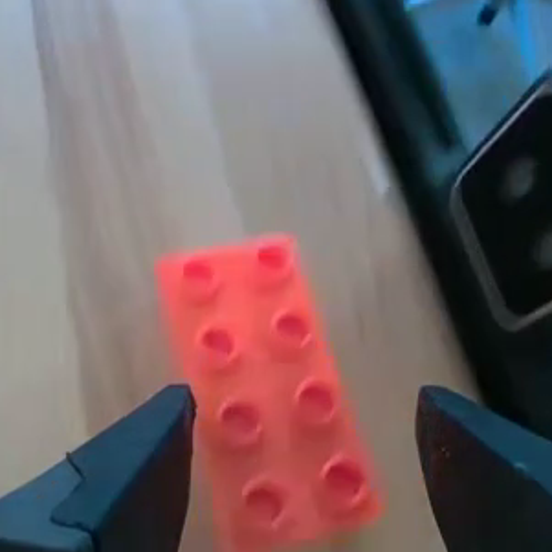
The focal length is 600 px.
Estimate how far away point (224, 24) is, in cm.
20.7
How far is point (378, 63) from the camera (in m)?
0.203
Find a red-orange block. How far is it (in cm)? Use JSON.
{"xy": [266, 398], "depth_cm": 12.9}
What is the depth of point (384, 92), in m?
0.198
